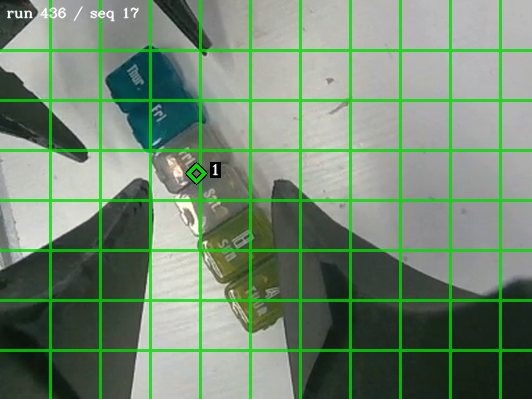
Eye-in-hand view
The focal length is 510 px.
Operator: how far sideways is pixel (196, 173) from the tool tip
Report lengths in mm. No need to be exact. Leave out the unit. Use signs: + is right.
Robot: -11
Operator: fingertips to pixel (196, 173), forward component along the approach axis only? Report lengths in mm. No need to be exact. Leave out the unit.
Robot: 86
